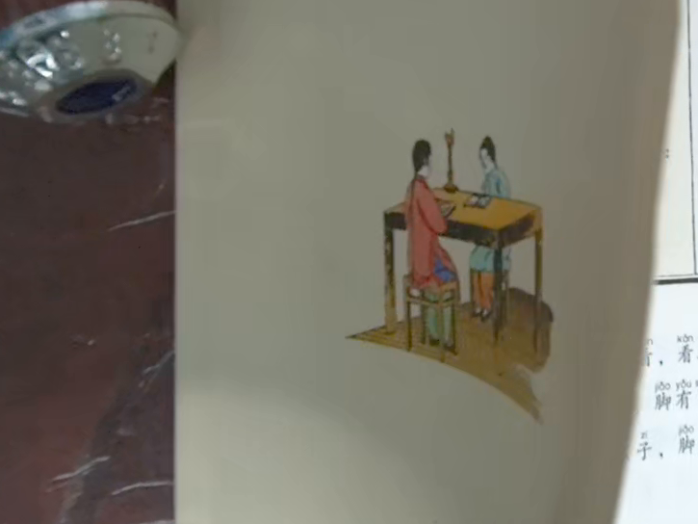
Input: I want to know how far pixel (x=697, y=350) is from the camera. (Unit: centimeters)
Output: 17.4
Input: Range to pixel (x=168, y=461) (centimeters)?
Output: 18.2
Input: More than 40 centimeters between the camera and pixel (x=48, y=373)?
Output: nope
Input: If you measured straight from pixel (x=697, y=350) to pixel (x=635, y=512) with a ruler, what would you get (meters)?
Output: 0.047
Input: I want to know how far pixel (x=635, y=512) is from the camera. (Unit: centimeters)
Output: 17.9
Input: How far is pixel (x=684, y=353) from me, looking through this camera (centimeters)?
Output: 17.4
